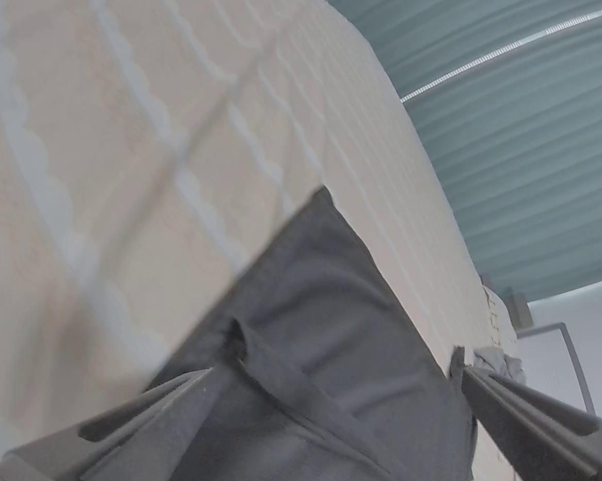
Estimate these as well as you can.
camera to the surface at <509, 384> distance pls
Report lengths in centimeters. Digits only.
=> 6.4
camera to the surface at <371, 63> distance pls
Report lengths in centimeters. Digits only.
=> 82.4
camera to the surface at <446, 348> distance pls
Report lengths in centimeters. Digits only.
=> 44.9
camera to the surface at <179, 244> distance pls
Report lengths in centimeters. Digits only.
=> 14.3
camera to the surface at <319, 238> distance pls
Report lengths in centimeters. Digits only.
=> 23.0
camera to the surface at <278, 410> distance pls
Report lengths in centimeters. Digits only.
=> 14.4
